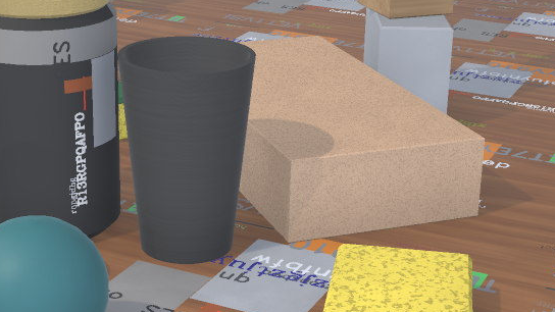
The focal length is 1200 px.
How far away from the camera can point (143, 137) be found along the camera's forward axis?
62.0 cm

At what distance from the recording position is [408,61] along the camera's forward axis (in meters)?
0.838

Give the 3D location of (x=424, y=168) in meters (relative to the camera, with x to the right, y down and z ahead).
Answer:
(0.085, 0.007, 0.691)

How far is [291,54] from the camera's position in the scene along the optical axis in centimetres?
85.4

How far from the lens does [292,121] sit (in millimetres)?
717

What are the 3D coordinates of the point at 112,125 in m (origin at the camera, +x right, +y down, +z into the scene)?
(-0.091, -0.017, 0.661)

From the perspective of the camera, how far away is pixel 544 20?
1.172 m

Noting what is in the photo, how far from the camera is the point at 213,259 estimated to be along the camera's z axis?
0.651m

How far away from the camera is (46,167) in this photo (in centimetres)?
63.8

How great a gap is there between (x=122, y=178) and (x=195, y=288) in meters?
0.158

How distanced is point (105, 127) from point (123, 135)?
0.555ft

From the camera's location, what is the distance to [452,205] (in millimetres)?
708

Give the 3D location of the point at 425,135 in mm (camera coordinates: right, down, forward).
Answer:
(86, -12, 701)

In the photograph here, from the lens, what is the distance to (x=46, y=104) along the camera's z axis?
24.66 inches
